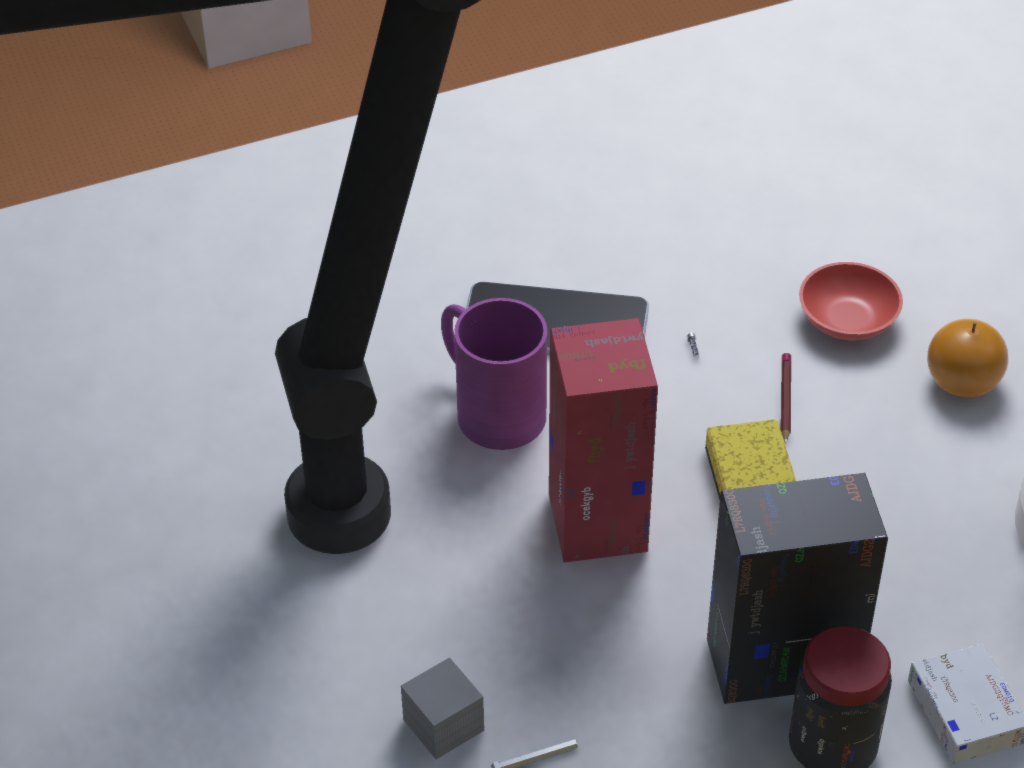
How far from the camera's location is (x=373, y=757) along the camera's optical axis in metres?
1.576

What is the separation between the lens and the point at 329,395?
157.9 cm

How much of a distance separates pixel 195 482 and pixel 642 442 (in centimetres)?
38.0

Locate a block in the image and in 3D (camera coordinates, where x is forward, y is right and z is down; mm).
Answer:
(442, 708), at (1554, -49, 229)

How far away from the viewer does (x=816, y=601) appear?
153.0 cm

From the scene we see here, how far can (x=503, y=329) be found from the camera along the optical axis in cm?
177.5

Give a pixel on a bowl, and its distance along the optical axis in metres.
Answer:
(850, 300), 1.886 metres

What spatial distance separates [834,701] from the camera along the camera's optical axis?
1494mm

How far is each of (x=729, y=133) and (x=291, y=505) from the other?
60.6 centimetres

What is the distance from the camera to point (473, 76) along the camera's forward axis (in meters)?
3.289

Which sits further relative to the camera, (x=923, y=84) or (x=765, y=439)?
(x=923, y=84)

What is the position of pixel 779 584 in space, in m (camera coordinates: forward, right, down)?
(1.509, 0.184, 0.138)

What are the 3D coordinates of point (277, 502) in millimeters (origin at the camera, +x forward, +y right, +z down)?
(1741, -186, 94)

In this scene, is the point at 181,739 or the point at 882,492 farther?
the point at 882,492

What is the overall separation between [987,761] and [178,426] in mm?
694

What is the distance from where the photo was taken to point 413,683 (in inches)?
61.76

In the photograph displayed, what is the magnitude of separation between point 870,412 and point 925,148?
1.118 feet

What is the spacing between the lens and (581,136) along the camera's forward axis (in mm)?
2042

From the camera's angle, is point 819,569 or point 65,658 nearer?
point 819,569
